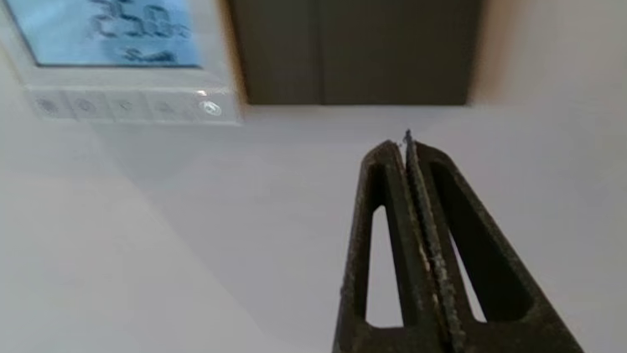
is the camera less than 0.11 m away from the buttons located at (125, 106)
no
What's the camera's distance to pixel (209, 51)?
Roughly 0.216 m from the viewpoint.
depth from camera for pixel (624, 316)
Estimated at 0.318 m.
What's farther from the viewpoint: pixel (70, 316) or pixel (111, 94)?
pixel (70, 316)
I'd like the distance from the camera to pixel (474, 116).
Its depth is about 0.237 m.
What distance separates pixel (474, 76) from the camera?
Pixel (474, 76) sits about 0.216 m away.
What distance separates pixel (591, 307) from the camera?
I'd estimate 0.315 m.
